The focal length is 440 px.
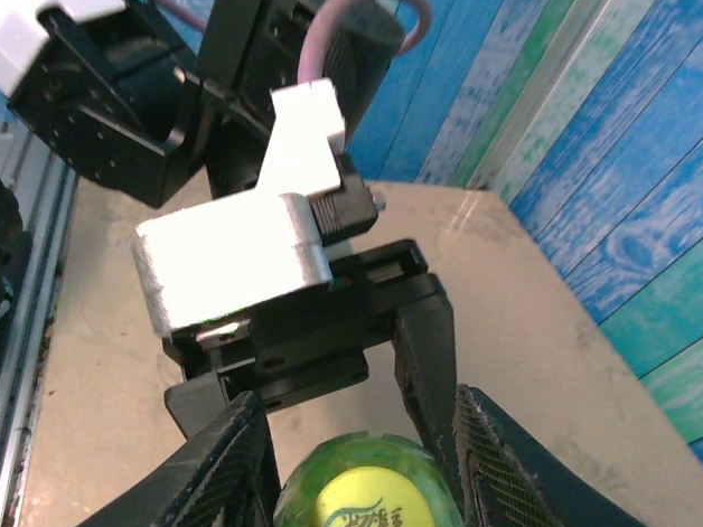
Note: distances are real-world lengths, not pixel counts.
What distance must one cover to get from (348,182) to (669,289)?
64.9cm

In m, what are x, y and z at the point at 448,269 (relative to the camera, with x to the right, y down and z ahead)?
(0.144, 0.008, 0.654)

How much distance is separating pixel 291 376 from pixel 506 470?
0.135 m

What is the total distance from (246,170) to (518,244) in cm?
65.2

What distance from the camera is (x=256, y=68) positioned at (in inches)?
6.81

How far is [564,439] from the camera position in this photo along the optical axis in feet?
1.640

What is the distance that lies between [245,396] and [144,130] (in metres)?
0.150

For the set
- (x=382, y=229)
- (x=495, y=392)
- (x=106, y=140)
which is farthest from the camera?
(x=382, y=229)

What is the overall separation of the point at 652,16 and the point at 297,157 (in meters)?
0.746

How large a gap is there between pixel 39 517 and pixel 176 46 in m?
0.336

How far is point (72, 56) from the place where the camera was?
0.178m

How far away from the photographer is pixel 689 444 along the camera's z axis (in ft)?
1.847

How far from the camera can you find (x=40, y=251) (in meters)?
0.464

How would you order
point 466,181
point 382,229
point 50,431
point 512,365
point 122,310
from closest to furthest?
1. point 50,431
2. point 122,310
3. point 512,365
4. point 382,229
5. point 466,181

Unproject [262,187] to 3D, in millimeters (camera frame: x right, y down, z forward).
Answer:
(-22, -18, 107)

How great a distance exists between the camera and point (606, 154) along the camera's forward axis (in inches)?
26.70

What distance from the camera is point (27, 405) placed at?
1.199ft

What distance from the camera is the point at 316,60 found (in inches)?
4.80

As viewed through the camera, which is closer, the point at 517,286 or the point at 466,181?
the point at 517,286

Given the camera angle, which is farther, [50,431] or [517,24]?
[517,24]

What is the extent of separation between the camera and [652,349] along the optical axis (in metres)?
0.609

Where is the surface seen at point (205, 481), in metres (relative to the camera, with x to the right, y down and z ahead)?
(-0.021, 0.031, 0.063)
